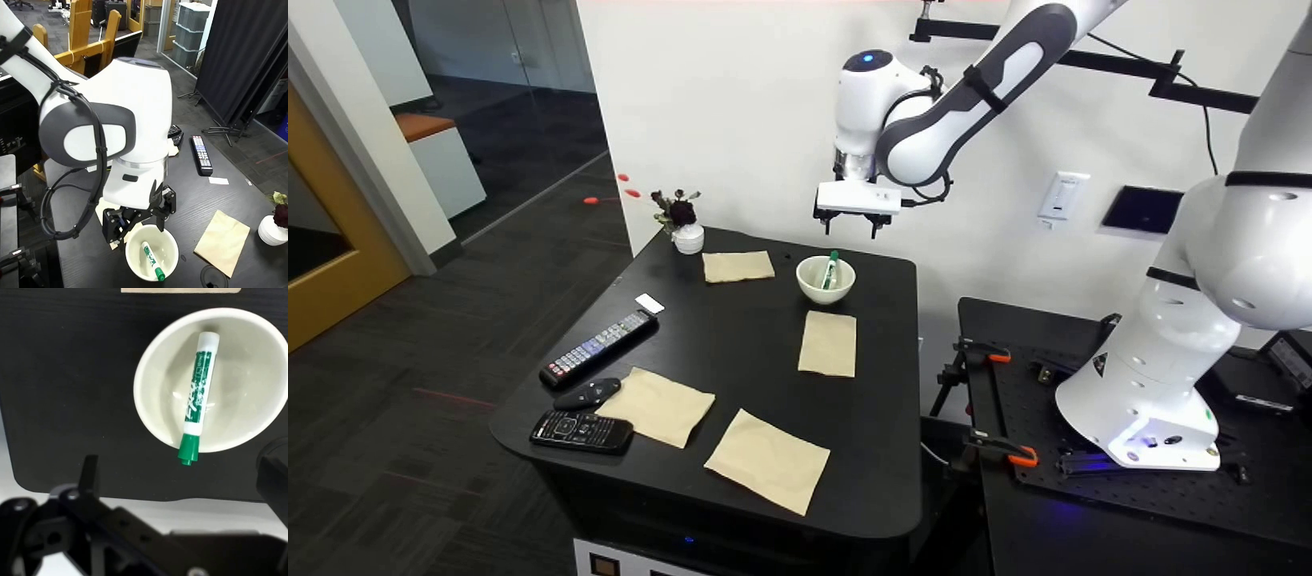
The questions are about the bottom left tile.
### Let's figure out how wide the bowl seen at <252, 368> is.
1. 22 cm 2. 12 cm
2

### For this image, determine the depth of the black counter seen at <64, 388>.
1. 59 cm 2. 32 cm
2

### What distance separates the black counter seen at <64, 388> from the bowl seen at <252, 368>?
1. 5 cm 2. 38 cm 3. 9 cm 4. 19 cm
4

